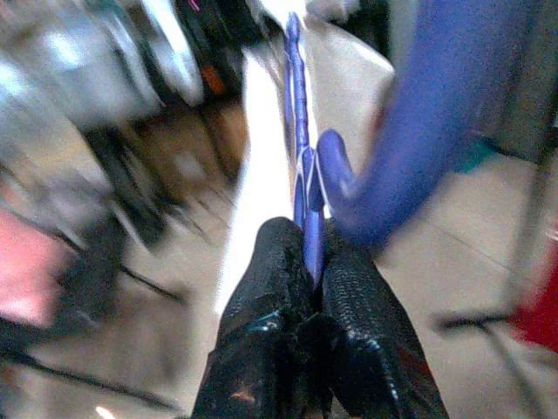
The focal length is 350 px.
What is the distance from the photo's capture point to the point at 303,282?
0.07 m

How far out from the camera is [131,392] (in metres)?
0.91

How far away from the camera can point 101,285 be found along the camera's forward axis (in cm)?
81.5

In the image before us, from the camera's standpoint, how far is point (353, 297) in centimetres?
6.3

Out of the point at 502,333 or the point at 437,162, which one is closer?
the point at 437,162

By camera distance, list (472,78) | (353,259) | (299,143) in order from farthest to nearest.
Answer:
(299,143) > (353,259) > (472,78)

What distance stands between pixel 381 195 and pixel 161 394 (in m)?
1.04

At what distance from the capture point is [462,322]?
0.87 meters

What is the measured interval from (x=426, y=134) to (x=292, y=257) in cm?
3.5

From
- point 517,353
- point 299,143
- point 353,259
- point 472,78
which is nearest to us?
point 472,78

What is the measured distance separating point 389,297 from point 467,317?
0.97 metres

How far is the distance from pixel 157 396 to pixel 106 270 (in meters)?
0.37

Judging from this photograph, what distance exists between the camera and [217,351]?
0.200 feet

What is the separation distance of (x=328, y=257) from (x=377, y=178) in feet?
0.06

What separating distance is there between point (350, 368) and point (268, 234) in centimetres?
3.5

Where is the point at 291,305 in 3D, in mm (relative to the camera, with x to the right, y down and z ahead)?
(2, 17, 62)

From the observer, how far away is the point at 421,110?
59mm

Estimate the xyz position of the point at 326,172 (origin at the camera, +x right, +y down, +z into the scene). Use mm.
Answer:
(11, -7, 78)

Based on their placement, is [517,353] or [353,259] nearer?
[353,259]

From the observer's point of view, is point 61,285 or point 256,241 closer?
point 256,241

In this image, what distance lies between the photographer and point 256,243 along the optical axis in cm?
8.1

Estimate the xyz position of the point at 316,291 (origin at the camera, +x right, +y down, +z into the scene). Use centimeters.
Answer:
(0.7, 1.7, 6.9)

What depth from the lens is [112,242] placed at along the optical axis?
0.90 meters
